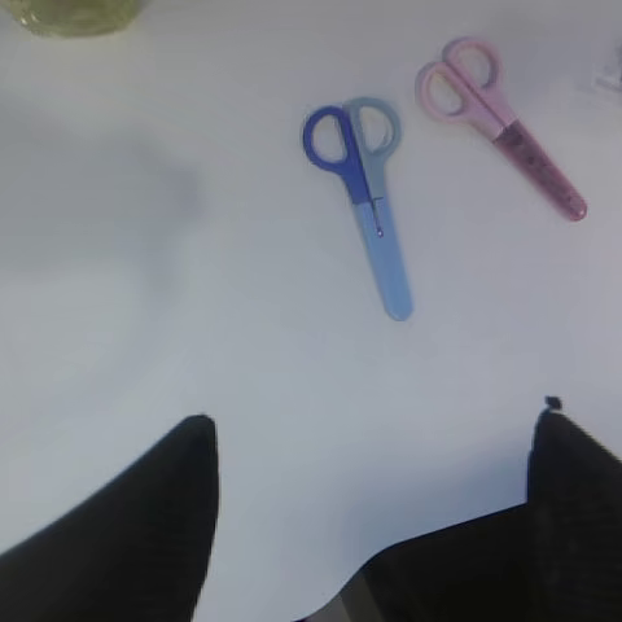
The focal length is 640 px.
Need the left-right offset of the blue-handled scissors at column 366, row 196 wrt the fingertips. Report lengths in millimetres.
3 millimetres to the left

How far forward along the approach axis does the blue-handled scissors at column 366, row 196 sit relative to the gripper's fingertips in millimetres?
240 millimetres

